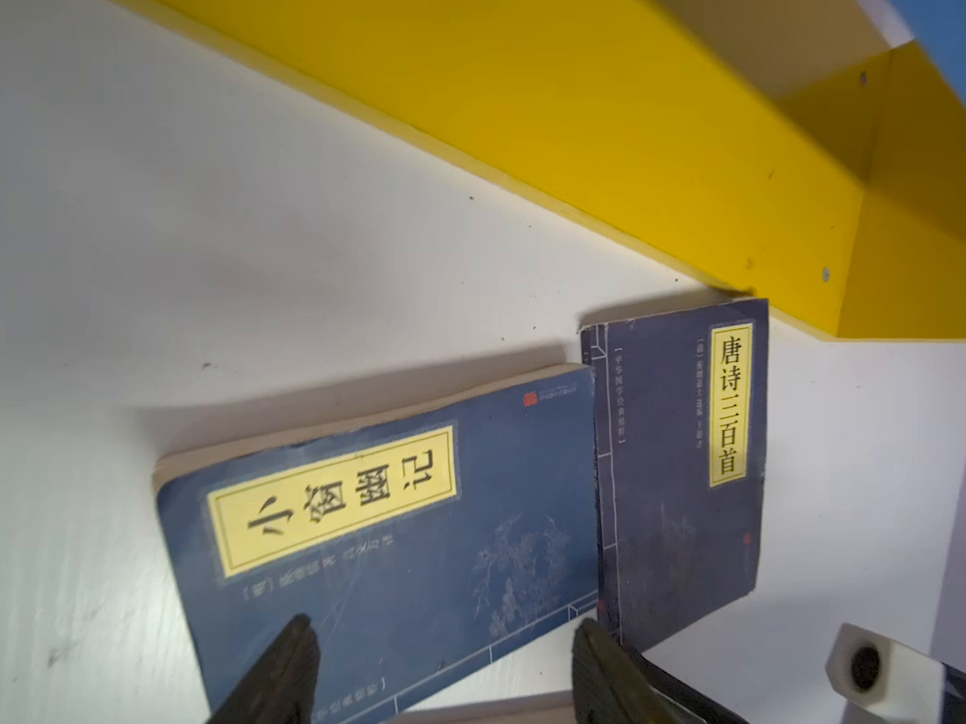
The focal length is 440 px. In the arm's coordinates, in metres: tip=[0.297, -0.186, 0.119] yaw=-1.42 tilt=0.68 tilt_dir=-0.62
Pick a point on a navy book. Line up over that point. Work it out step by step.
Navy book: pixel (403, 524)
Where the gripper would land: (337, 524)
Offset right in the image ≈ 0.029 m
Offset up in the image ≈ -0.004 m
Image right, in the arm's axes = (cos(yaw), sin(yaw)) = (cos(-1.42), sin(-1.42)) = (0.150, -0.989)
Image up, in the arm's axes = (-sin(yaw), cos(yaw)) = (0.989, 0.150)
Move = offset right × image right + offset up × image up = 0.029 × (0.150, -0.989) + (-0.004) × (0.989, 0.150) = (0.000, -0.029) m
New position = tip + move = (0.297, -0.186) + (0.000, -0.029) = (0.297, -0.215) m
Length of the move = √(0.000² + (-0.029)²) = 0.029 m
Lined up before the move (within 0.02 m)? 0.029 ≥ 0.02, so no
